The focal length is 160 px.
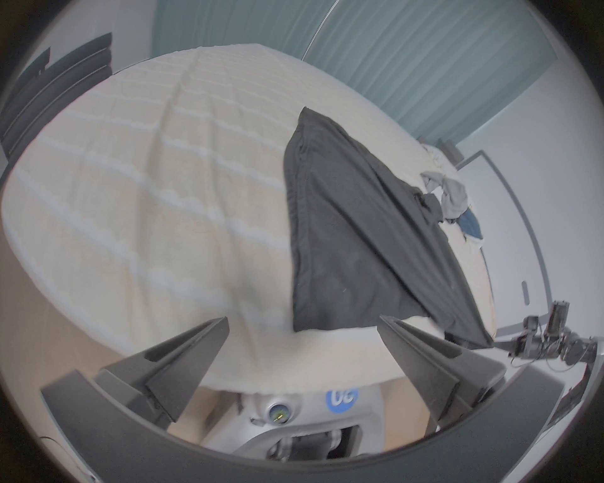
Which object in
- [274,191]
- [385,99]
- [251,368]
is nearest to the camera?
[251,368]

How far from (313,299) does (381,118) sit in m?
1.031

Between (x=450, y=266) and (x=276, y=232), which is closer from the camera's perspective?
(x=276, y=232)

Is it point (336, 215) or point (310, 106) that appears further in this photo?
point (310, 106)

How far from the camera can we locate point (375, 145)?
1.402 ft

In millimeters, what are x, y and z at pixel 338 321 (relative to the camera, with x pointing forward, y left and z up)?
(155, -39, -83)

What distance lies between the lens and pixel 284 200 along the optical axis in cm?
19.3

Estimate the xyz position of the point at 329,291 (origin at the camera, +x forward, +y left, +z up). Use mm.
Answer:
(164, -29, -53)

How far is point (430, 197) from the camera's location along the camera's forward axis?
15.44 inches

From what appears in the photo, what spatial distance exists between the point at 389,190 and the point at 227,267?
1.112 ft

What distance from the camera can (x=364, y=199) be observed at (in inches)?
10.14

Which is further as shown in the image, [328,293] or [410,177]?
[410,177]

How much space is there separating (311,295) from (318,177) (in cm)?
16.2

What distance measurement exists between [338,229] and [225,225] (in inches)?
5.23

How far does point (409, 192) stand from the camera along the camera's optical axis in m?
0.368

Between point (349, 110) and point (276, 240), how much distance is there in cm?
61.4

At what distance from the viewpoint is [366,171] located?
290 mm

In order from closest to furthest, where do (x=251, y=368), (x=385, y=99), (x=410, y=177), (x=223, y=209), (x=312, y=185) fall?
(x=251, y=368) → (x=223, y=209) → (x=312, y=185) → (x=410, y=177) → (x=385, y=99)

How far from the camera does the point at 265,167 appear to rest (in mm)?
201

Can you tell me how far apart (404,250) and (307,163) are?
0.221 m

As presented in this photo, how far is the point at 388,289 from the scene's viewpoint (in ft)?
0.682

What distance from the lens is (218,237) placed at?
0.144 m

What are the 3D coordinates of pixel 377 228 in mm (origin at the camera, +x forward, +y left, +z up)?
(246, -123, 21)
